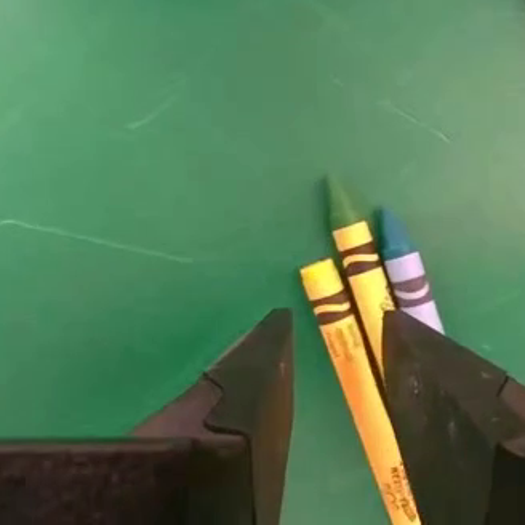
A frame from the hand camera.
Of the two upright gridlines in a rule-of-thirds overlay, which one, right or left, is closer to the blue crayon located at (404, 263)?
A: right
B: left
A
Imagine arms parked at each side of the frame. Which arm, left or right, would need to stretch less to reach the blue crayon located at (404, 263)?
A: left
B: right
B
